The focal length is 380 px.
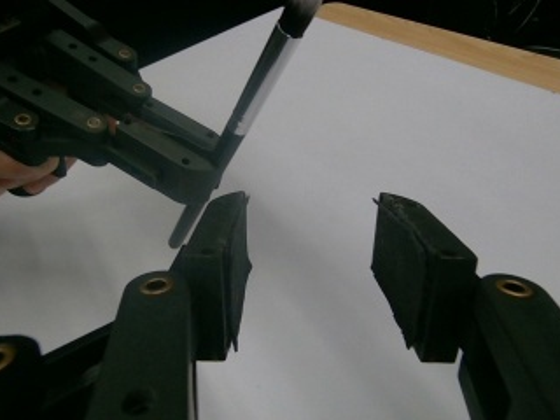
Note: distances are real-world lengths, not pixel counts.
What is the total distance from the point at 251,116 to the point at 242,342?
0.14 metres

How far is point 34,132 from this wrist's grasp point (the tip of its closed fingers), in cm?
9.9

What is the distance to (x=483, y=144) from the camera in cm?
30.2

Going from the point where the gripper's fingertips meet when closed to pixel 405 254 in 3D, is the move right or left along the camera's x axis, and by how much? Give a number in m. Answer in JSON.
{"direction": "right", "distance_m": 0.019}

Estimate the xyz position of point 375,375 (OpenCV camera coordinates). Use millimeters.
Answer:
(49, 85, 194)

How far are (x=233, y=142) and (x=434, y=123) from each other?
25.5 centimetres

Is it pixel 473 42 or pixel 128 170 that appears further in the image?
pixel 473 42

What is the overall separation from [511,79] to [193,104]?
319mm

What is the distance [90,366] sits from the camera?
6.6 centimetres

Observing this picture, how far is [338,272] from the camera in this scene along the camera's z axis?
240 mm

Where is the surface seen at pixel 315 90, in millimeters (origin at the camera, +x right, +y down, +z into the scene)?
(37, -125, 395)

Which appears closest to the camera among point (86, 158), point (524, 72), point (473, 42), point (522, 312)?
point (522, 312)

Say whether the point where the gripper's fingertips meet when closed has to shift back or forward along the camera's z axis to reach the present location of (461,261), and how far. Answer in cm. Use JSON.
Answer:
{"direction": "back", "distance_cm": 4.1}

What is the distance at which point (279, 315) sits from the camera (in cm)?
22.5

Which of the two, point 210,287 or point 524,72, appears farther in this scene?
point 524,72

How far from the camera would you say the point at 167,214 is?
0.30 meters

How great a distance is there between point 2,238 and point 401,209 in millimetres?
331

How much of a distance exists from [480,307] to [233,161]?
28.1 cm

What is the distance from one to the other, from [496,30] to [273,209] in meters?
1.70

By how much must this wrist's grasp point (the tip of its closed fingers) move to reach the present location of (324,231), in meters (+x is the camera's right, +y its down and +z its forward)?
(0.022, 0.009, 0.152)

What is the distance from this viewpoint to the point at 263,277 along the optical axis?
0.806 feet

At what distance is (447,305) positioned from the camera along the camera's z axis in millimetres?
74

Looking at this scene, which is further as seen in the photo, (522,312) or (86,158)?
(86,158)

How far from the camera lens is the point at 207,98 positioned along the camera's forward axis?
0.42 m

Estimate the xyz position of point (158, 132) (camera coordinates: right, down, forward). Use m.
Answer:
(-0.046, -0.029, 0.142)

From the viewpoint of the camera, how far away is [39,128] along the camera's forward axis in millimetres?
132

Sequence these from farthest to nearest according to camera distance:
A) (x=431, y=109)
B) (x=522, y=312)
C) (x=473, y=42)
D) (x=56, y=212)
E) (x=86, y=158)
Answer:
(x=473, y=42) > (x=431, y=109) > (x=56, y=212) > (x=86, y=158) > (x=522, y=312)
